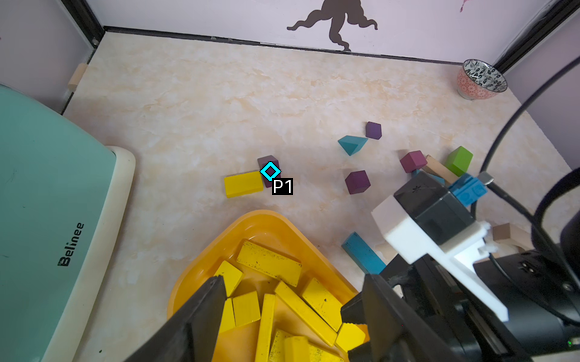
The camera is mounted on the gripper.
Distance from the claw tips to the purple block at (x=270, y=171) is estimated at 10 inches.
